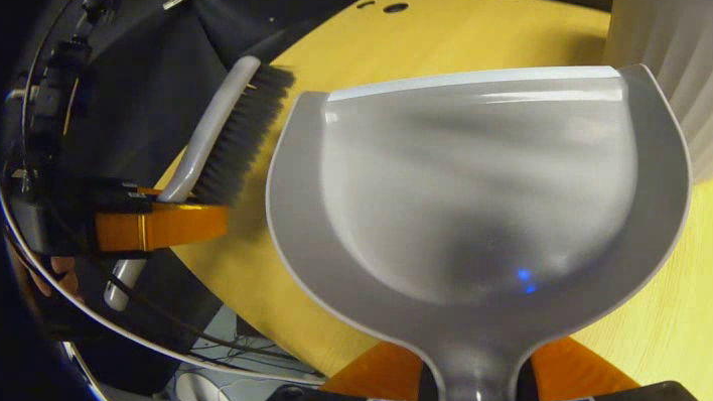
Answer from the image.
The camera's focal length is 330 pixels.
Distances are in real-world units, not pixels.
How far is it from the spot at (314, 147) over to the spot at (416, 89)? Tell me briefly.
approx 2.6 in
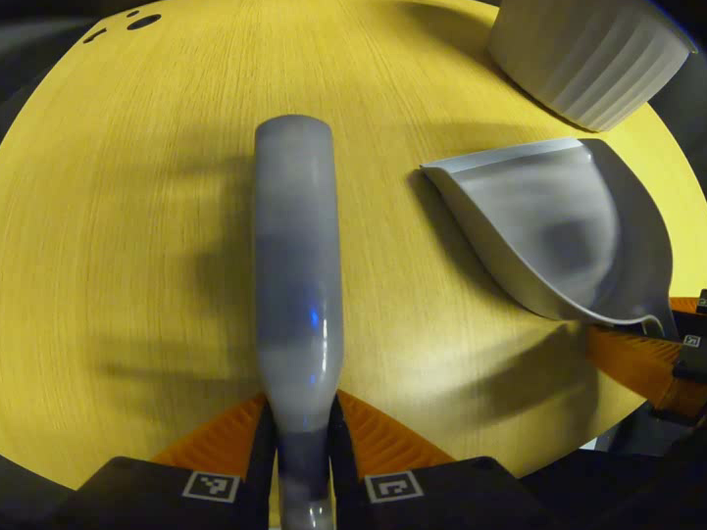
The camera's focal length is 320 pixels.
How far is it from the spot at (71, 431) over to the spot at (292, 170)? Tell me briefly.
approx 9.2 in
